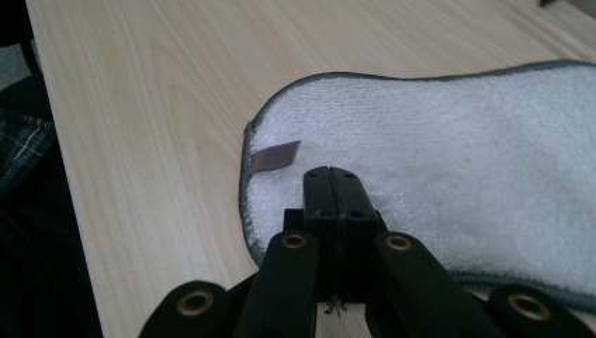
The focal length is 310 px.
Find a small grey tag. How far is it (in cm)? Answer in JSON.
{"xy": [276, 158], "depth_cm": 14.3}
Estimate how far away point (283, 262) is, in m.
0.06
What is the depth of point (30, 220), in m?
0.22
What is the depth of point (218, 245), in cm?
13.1
